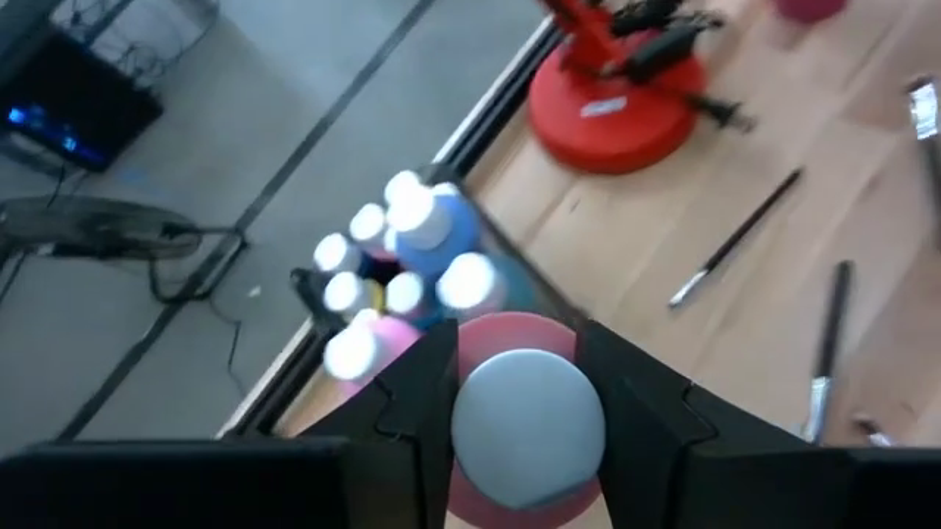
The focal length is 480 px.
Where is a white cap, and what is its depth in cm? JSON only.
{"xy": [338, 256], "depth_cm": 33.4}
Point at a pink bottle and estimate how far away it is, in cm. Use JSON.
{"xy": [368, 346], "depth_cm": 23.4}
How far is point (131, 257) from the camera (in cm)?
155.2
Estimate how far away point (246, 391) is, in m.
1.488
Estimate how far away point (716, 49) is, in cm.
40.7
